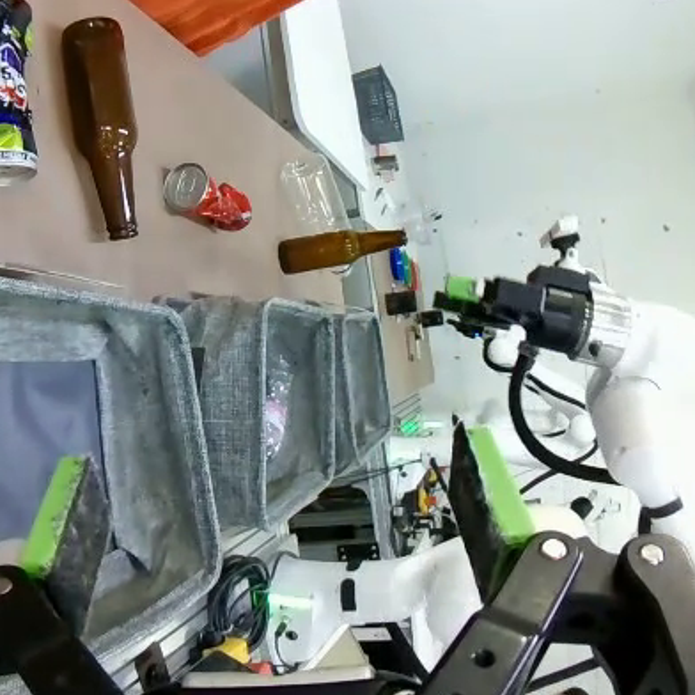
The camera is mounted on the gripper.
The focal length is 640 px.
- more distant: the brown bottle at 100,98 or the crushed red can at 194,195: the crushed red can
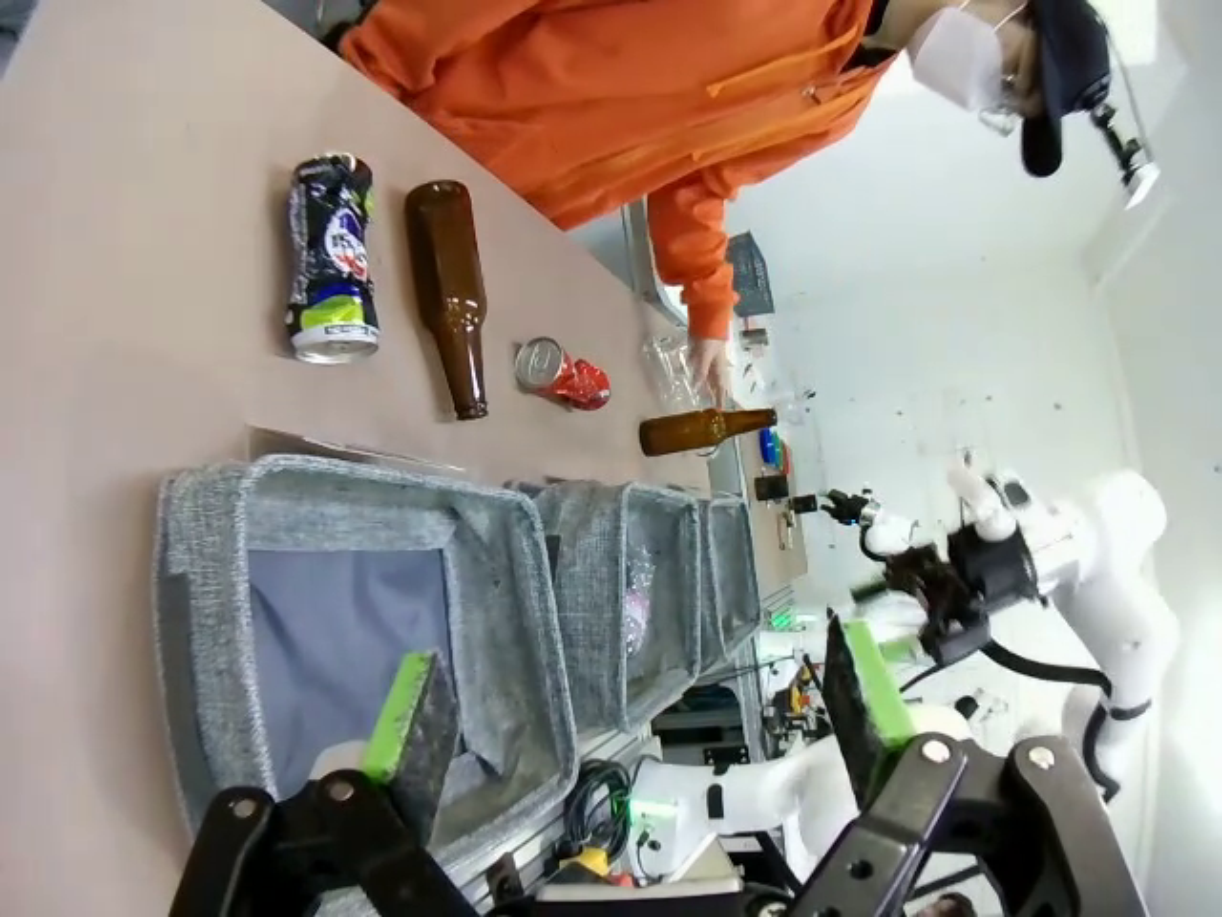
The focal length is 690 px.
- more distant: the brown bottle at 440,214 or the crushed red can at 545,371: the crushed red can
